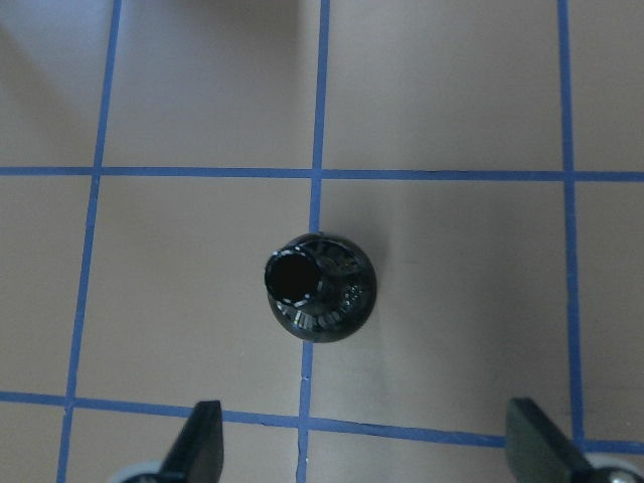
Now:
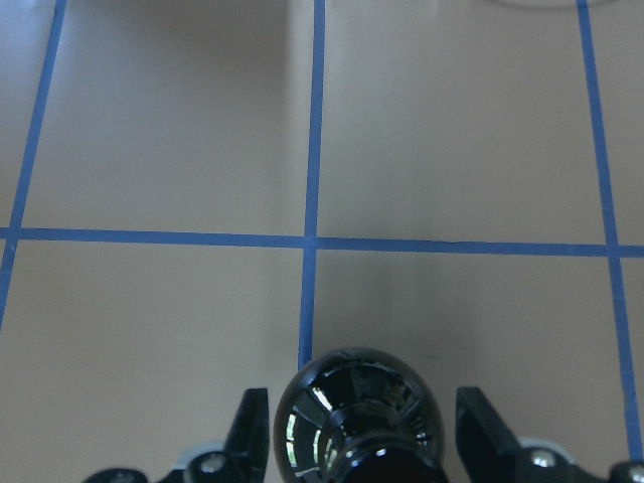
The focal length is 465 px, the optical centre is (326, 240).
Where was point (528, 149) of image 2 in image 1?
[501, 91]
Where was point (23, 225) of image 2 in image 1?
[103, 165]
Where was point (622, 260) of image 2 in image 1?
[575, 183]
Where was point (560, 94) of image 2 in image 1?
[534, 40]
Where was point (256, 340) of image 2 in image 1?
[275, 248]
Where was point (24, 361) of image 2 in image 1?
[110, 264]
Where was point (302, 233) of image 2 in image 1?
[310, 167]
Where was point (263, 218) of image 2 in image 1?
[280, 155]
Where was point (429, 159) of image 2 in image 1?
[415, 103]
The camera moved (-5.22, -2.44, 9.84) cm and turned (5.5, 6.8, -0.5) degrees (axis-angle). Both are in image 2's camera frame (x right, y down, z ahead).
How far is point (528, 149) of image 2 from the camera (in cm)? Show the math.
In image 1: (501, 91)
Lens distortion: small
With the camera's turn undone = (501, 91) rotated by (-5.5, -6.8, 0.5) degrees = (438, 144)
Parallax in x = 438 - 528 = -90 px
Pixels from centre = 438 - 326 = 112 px
Depth = (focal length * move right - pixels from centre * move ahead) / parallax = (465 * (-5.22) - 112 * 9.84) / (-90) = (-2427.3 - 1102.08) / (-90) = -3529.38 / (-90) = 39.2 cm
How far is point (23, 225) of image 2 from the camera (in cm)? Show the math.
In image 1: (103, 165)
Lens distortion: small
With the camera's turn undone = (103, 165) rotated by (-5.5, -6.8, 0.5) degrees = (34, 204)
Parallax in y = 204 - 225 = -21 px
Pixels from centre = 204 - 240 = -36 px
Depth = (focal length * move down - pixels from centre * move ahead) / parallax = (465 * (-2.44) - (-36) * 9.84) / (-21) = (-1134.6 - (-354.24)) / (-21) = -780.36 / (-21) = 37.2 cm
